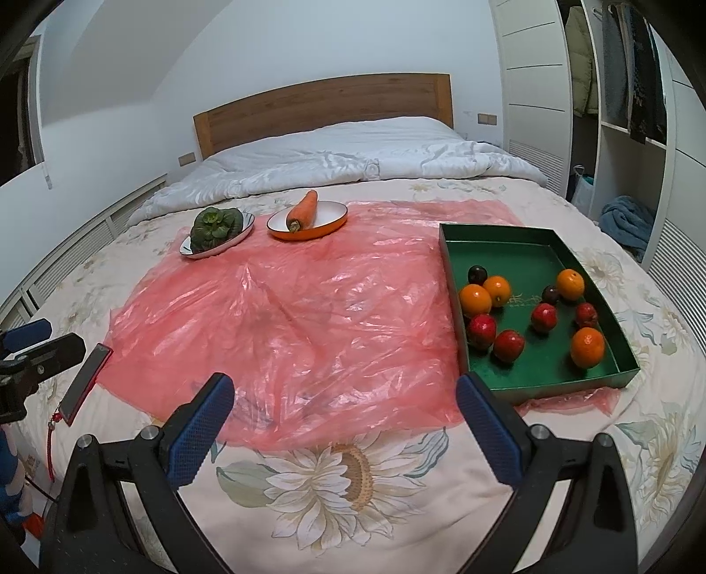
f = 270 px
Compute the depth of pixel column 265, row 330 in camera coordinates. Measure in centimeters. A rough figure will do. Around 31 centimeters.
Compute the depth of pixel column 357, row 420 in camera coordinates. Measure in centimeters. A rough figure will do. Around 21 centimeters.
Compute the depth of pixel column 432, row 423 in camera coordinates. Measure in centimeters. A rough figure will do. Around 20 centimeters.
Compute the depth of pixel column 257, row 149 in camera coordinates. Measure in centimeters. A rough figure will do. Around 130 centimeters.
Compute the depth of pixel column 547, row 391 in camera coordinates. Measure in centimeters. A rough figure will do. Around 18 centimeters.
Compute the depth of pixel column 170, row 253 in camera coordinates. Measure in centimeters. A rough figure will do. Around 56 centimeters.
